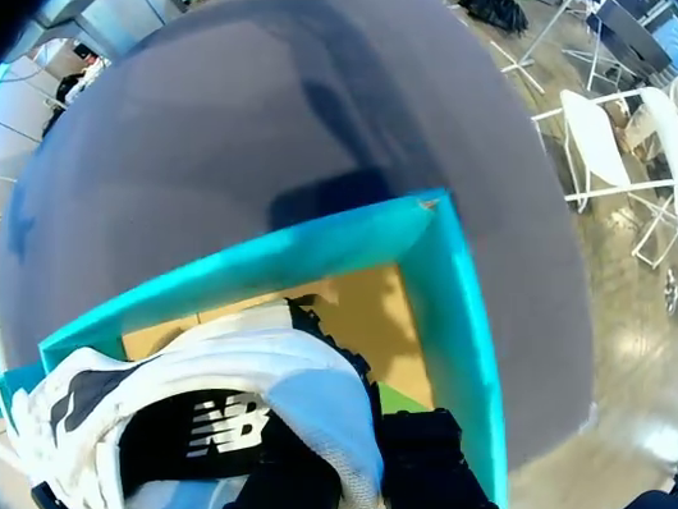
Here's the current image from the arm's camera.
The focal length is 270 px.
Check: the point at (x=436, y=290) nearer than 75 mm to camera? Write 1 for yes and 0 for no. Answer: 0
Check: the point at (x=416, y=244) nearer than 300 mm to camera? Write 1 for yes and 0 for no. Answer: 1
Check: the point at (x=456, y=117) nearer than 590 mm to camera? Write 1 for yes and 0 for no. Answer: 1
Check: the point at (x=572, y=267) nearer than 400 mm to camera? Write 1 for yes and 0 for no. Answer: 1
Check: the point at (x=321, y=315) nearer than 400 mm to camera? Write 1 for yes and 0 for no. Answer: 1
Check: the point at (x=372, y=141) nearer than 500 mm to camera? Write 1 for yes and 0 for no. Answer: 1
